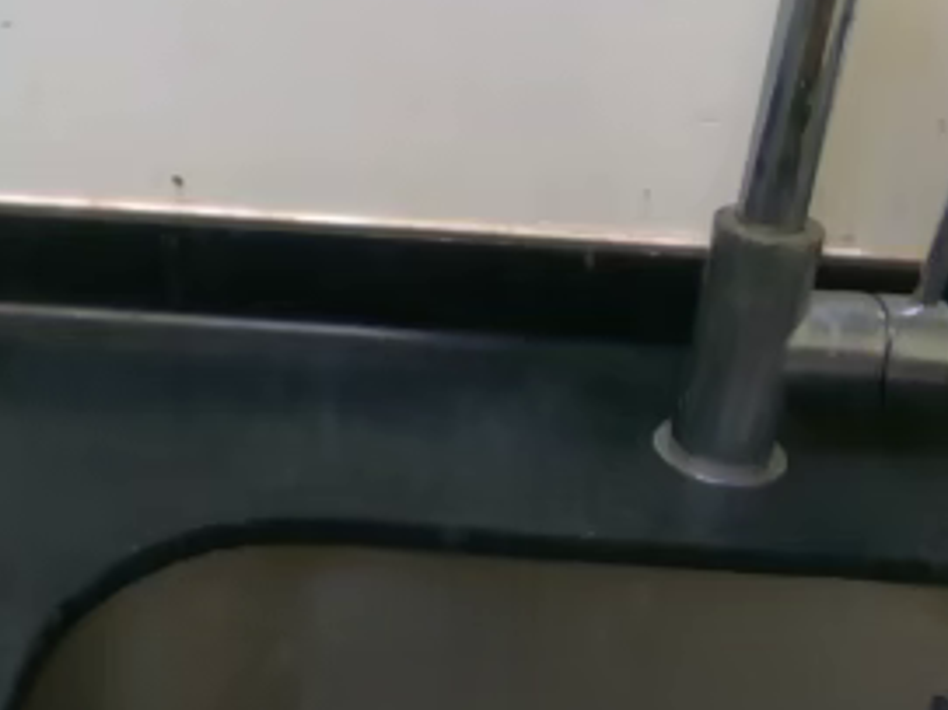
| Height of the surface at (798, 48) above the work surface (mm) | 154 |
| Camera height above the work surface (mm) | 240 |
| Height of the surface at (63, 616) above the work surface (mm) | 0 |
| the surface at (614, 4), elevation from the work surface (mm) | 144 |
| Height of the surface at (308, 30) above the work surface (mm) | 127 |
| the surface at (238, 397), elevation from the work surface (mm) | 0 |
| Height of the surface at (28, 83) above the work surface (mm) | 98 |
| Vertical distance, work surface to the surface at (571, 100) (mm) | 104 |
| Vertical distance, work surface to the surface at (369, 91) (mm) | 103 |
